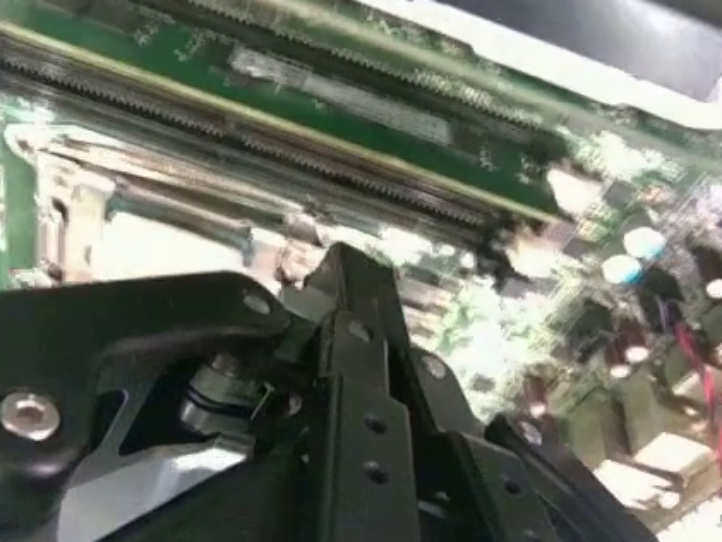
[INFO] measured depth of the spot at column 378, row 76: 16.0 cm.
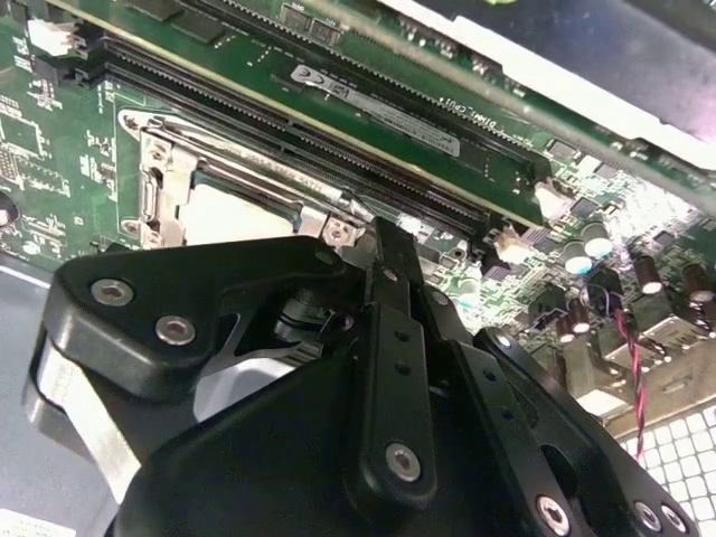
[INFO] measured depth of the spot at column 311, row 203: 16.2 cm.
